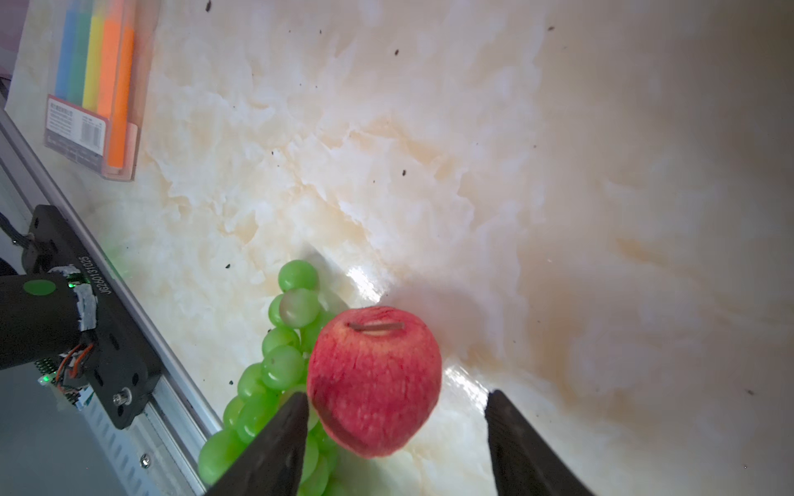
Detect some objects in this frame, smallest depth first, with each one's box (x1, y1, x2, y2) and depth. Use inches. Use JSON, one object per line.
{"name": "green grape bunch", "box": [198, 260, 348, 496], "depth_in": 5.2}
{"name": "colored marker pack", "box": [44, 0, 159, 181], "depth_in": 7.8}

